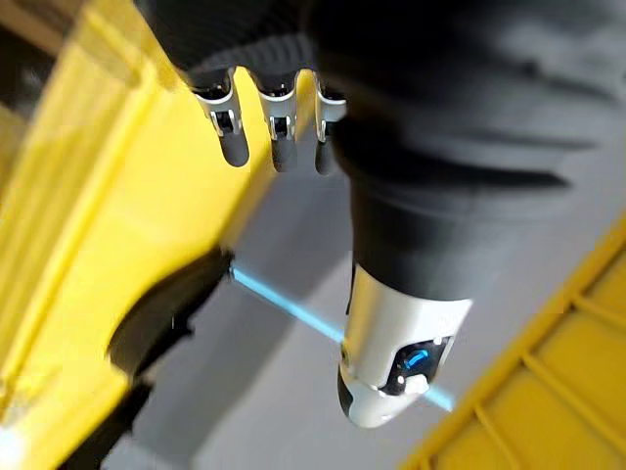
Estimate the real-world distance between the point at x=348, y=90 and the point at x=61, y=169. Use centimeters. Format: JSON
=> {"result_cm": 23.0}
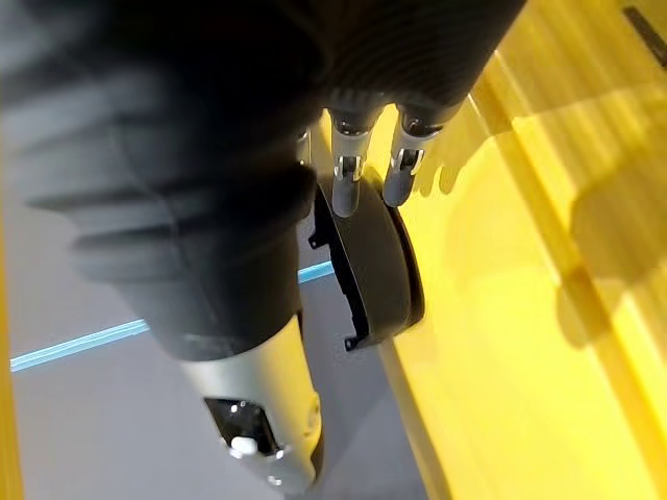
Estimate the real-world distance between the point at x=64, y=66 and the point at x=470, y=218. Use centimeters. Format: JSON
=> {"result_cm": 20.9}
